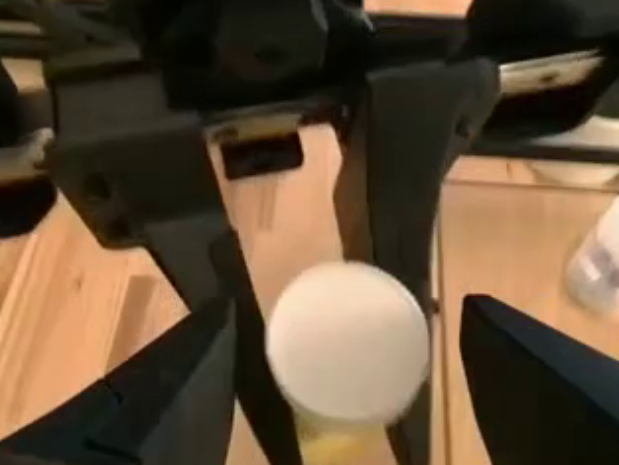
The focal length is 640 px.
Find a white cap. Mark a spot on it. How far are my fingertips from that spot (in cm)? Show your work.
Where the fingertips would meet: pixel (360, 321), depth ≈ 10.9 cm
White cap: pixel (349, 335), depth ≈ 10.0 cm
Ahead = object depth - fingertip depth = 10.0 - 10.9 = -0.9 cm
Right of the fingertips ≈ -0.2 cm
Down from the fingertips ≈ 0.1 cm
Straight-line distance = √(ahead² + right² + down²) = √((-0.9)² + (-0.2)² + 0.1²) = 0.9 cm
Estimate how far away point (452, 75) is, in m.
0.148
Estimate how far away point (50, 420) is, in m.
0.065
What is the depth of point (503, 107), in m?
0.175
